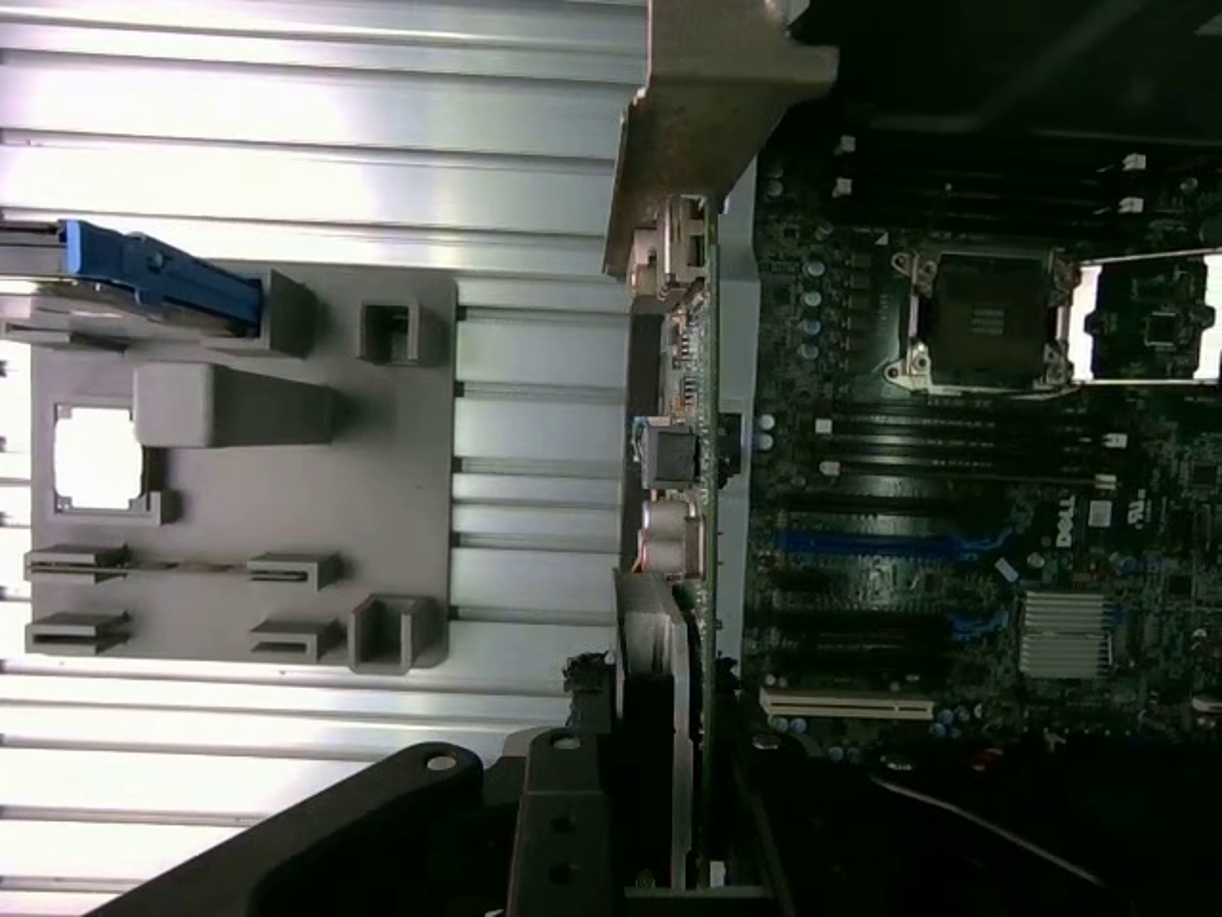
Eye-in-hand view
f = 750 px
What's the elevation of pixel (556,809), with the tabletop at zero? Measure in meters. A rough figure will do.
0.31 m
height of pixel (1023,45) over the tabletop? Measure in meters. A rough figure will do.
0.10 m
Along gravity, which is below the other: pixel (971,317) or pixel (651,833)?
Pixel (971,317)
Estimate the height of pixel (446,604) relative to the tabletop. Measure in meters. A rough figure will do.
0.00 m
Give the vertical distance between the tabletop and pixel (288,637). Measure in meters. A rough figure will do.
0.03 m
